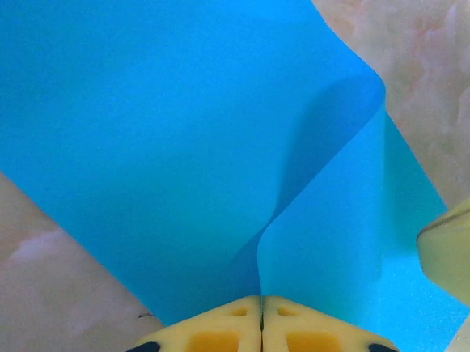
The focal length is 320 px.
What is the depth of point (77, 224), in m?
0.079
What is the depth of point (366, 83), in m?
0.106
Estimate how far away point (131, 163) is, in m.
0.083
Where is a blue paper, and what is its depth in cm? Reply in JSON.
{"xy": [209, 142], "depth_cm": 8.9}
